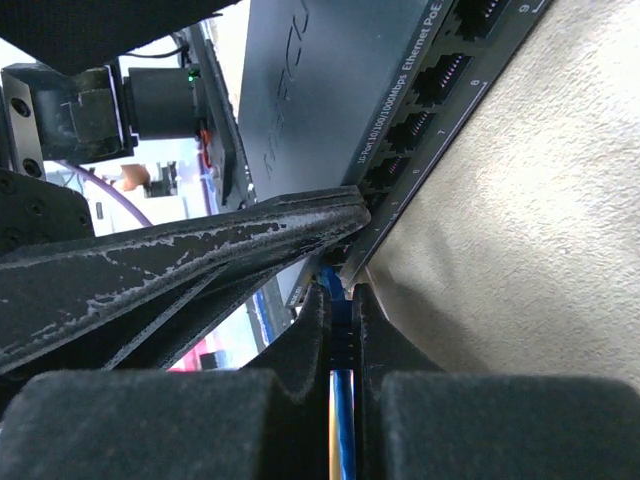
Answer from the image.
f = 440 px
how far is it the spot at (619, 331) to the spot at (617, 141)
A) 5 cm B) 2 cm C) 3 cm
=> C
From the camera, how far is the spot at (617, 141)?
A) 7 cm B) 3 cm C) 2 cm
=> A
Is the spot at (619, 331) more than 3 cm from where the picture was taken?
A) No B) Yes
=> B
